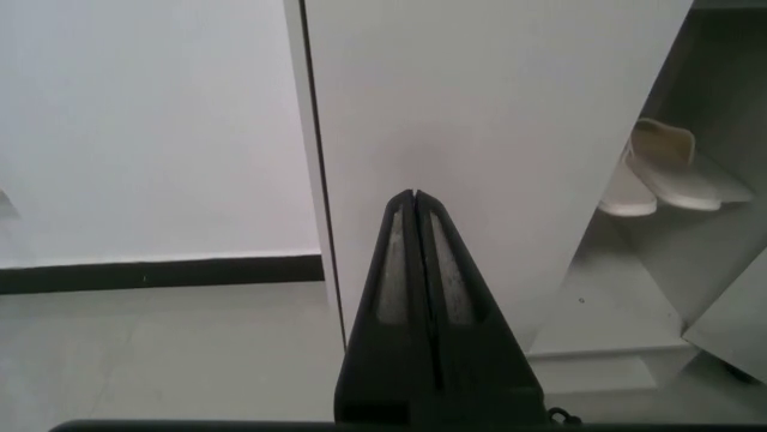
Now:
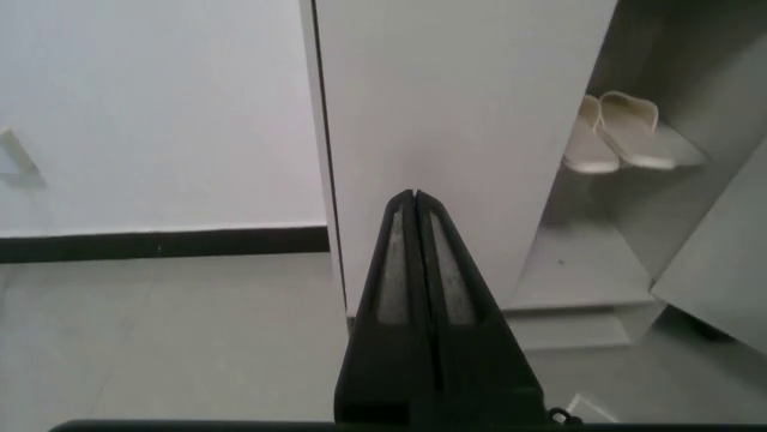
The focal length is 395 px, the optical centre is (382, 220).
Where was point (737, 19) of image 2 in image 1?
out of view
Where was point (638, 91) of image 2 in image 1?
[666, 114]
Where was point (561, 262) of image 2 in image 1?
[582, 301]
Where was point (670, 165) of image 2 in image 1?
[715, 205]
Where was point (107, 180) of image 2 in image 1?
[85, 209]
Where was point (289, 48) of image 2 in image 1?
[281, 69]
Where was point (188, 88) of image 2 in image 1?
[171, 111]
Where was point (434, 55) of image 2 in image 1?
[451, 94]
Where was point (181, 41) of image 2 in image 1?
[161, 61]
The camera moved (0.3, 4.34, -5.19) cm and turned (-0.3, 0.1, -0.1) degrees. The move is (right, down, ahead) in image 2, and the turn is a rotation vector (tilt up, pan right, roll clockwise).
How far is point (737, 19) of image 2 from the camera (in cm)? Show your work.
Same point in image 1: out of view, so can't triangulate
Depth by eye ~ 40.2 cm
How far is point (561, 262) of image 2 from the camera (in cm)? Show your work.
Same point in image 1: (582, 301)
Lens distortion: small
Corrected for the turn = (582, 301) rotated by (0.3, -0.1, 0.1) degrees = (581, 299)
Shift in y = 299 - 262 = 37 px
Pixels from centre = 299 - 220 = 79 px
Depth = (focal length * move down - pixels from centre * move ahead) / shift = (395 * 4.34 - 79 * (-5.19)) / 37 = (1714.3 - (-410.01)) / 37 = 2124.31 / 37 = 57.4 cm
